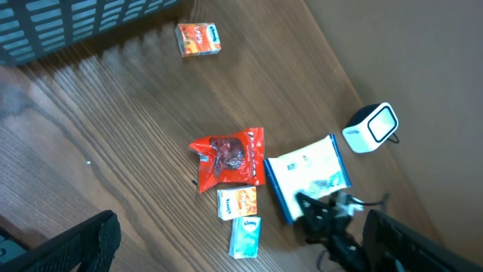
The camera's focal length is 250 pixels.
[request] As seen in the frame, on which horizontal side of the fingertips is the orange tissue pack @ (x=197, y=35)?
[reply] Left
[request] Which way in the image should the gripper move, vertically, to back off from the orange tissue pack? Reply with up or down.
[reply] Down
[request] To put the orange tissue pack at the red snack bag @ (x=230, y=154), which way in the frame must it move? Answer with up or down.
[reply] Down
